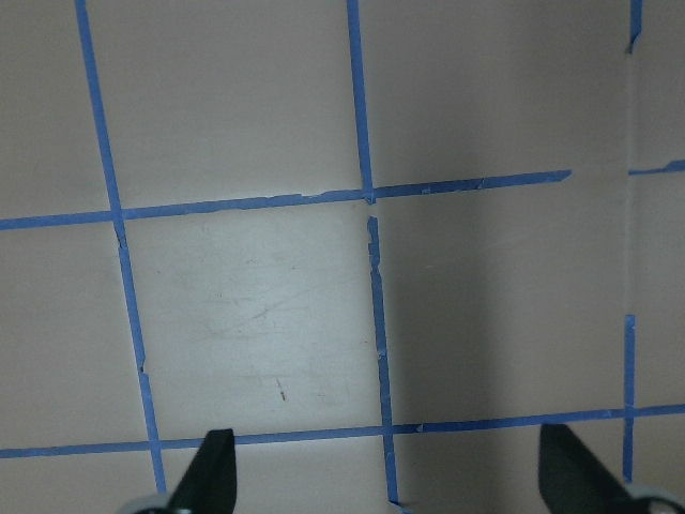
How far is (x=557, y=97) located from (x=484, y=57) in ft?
0.250

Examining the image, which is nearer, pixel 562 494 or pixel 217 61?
pixel 562 494

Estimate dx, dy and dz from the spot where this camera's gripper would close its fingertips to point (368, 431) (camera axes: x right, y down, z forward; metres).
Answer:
(0.012, 0.120, 0.352)

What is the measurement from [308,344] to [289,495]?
17.0 centimetres

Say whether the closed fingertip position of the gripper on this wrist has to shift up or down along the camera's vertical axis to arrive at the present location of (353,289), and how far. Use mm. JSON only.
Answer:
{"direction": "up", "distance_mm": 27}

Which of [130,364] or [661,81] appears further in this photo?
[130,364]

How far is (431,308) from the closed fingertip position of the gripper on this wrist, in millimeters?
336

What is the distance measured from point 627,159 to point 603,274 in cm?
11.0

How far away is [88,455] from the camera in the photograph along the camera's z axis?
0.526 meters

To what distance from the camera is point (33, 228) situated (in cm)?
48.4

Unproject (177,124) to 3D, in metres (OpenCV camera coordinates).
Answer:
(-0.157, -0.125, 0.463)

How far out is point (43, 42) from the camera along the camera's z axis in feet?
1.482

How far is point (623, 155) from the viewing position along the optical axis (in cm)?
45.8

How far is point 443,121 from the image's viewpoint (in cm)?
45.7

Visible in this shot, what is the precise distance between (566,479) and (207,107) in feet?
1.405

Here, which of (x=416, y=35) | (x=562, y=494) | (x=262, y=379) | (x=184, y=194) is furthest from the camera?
(x=262, y=379)

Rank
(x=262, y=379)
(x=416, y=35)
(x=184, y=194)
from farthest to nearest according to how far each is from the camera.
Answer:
(x=262, y=379)
(x=184, y=194)
(x=416, y=35)

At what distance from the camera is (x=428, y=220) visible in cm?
47.3

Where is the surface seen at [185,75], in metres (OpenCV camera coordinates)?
(-0.146, -0.168, 0.455)

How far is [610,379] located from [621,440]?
6.9cm

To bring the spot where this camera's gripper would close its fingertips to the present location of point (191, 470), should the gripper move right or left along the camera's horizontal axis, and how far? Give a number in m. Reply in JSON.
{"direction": "left", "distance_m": 0.050}

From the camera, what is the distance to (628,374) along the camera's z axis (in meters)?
0.496

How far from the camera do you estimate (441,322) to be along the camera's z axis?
0.491 m

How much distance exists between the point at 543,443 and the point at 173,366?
43.5cm

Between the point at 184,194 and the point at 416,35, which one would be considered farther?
the point at 184,194

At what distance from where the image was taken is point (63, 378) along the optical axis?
1.676 ft

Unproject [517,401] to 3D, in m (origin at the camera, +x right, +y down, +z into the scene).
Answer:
(0.174, 0.144, 0.503)
